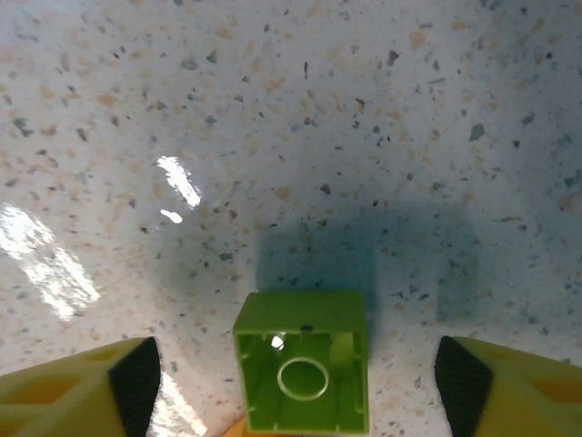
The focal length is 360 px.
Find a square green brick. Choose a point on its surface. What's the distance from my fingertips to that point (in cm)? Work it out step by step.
Where the fingertips would meet: at (297, 354), depth ≈ 9.3 cm
Square green brick: at (300, 341), depth ≈ 8.9 cm
Ahead = object depth - fingertip depth = 8.9 - 9.3 = -0.4 cm
Right of the fingertips ≈ 0.1 cm
Down from the fingertips ≈ -0.5 cm
Distance = √(ahead² + right² + down²) = √((-0.4)² + 0.1² + (-0.5)²) = 0.6 cm
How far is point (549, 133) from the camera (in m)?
0.086
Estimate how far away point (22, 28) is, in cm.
9.2
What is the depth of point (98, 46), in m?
0.091
